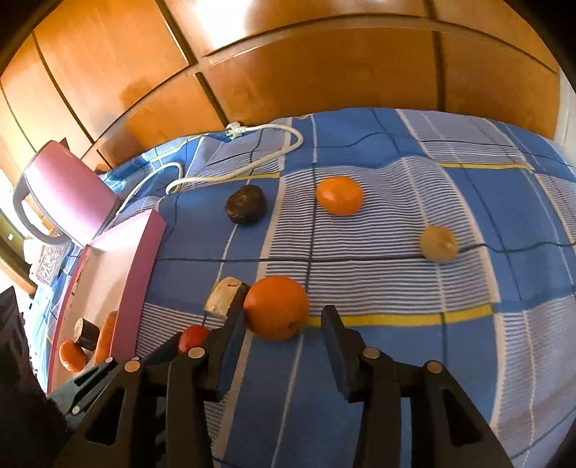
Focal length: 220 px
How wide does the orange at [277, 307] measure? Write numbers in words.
Three centimetres
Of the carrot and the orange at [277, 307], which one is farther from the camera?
The carrot
